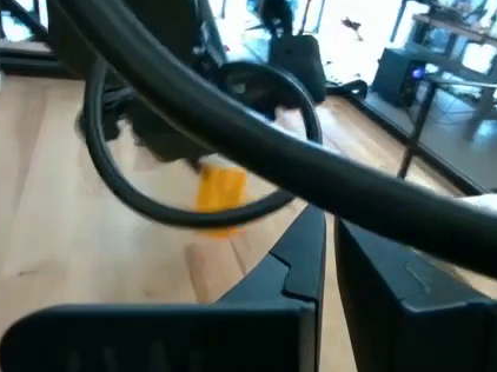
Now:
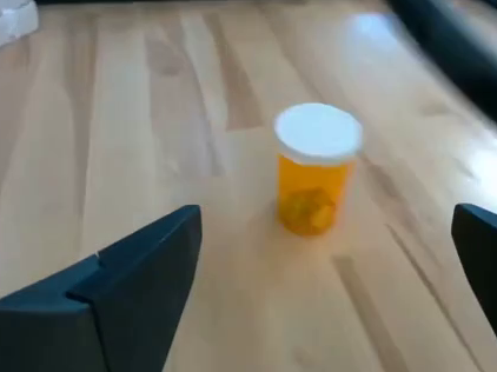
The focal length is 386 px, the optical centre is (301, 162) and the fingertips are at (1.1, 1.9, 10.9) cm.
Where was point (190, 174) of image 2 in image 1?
[100, 194]
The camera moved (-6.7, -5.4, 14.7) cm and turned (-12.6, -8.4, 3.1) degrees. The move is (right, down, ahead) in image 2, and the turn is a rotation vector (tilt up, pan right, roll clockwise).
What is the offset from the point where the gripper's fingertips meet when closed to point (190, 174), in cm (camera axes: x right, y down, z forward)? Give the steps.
Match in image 1: (100, 194)
Lens distortion: small
Without the rotation = (100, 194) rotated by (12.6, 8.4, -3.1) degrees = (167, 118)
Shift in y = 118 - 174 = -56 px
Pixels from centre = 118 - 162 = -44 px
Depth = (focal length * move down - pixels from centre * move ahead) / shift = (386 * (-5.4) - (-44) * 14.7) / (-56) = (-2084.4 - (-646.8)) / (-56) = -1437.6 / (-56) = 25.7 cm
Right of the camera = (x - centre x) * depth / focal length = (190 - 301) * 25.7 / 386 = -7.4 cm
Down from the camera = (y - centre y) * depth / focal length = (174 - 162) * 25.7 / 386 = 0.8 cm
From the fingertips = (right, down, depth) - fingertips = (-7.4, 0.8, 25.7) - (1.1, 1.9, 10.9) = (-8.5, -1.1, 14.8) cm
Between the fingers? no
